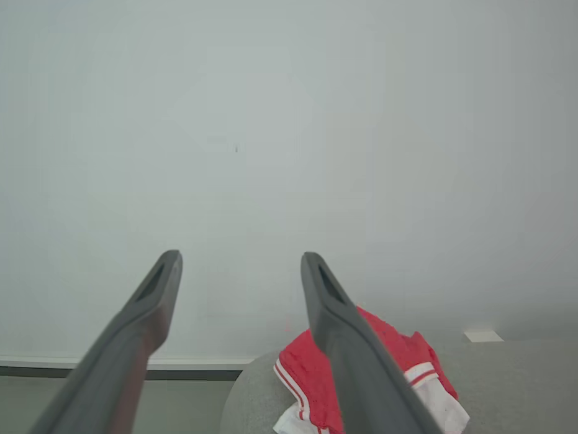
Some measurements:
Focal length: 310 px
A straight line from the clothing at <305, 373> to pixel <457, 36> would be 53.8 cm long.
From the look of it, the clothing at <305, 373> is 33.2 cm from the camera.
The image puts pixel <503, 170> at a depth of 59.6 cm.
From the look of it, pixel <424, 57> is 51.5 cm from the camera.
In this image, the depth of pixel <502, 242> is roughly 65.0 cm.
